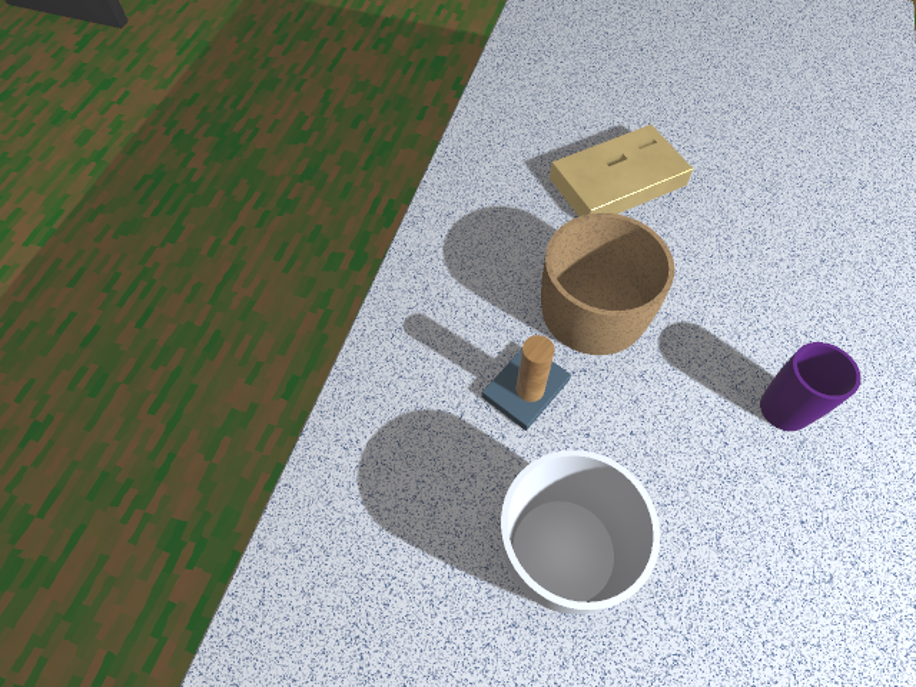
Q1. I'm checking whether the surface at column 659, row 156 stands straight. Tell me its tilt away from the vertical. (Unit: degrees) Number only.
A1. 90

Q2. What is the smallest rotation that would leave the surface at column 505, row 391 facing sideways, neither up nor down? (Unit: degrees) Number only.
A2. 90

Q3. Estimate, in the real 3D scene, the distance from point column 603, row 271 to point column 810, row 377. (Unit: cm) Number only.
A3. 19.6

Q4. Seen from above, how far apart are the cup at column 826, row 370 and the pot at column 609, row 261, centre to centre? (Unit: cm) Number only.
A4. 18.0

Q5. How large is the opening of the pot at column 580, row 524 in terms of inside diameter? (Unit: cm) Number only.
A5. 9.2

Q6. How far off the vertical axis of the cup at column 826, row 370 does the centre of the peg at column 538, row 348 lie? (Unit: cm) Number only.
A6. 21.5

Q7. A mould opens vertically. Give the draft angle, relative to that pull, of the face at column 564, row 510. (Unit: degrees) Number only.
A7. 89

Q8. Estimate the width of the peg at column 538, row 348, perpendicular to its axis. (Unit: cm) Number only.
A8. 2.4

